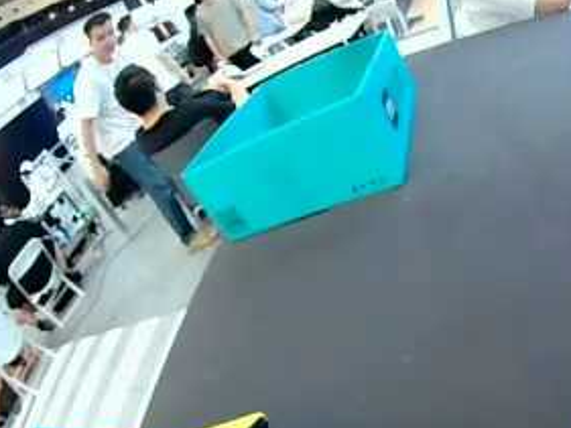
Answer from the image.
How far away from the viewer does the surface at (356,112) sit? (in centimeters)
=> It's 50.5 centimeters away.
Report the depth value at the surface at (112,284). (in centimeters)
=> Estimated at 347.4 centimeters.
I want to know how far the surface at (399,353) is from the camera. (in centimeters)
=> Estimated at 34.3 centimeters.
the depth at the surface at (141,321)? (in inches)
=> The depth is 102.4 inches.
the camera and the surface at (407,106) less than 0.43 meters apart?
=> no
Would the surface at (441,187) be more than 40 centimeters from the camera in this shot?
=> yes
